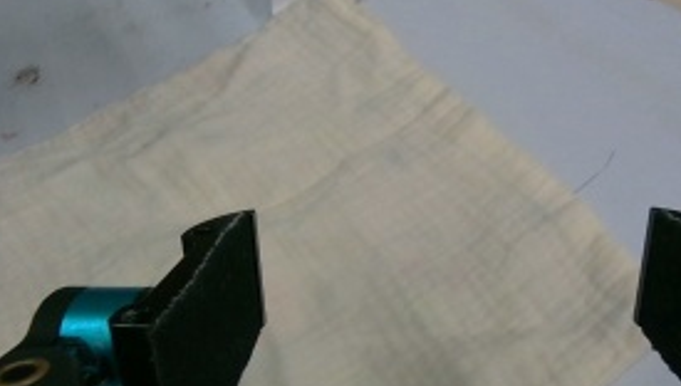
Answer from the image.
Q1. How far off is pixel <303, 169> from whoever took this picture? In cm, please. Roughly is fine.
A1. 28

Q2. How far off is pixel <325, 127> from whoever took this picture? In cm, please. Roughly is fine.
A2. 30

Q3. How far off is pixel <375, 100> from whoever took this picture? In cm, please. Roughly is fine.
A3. 30

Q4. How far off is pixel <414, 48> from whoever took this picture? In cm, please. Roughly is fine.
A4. 32

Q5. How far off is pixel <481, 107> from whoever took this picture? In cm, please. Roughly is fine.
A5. 28

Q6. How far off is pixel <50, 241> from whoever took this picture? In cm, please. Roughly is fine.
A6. 29

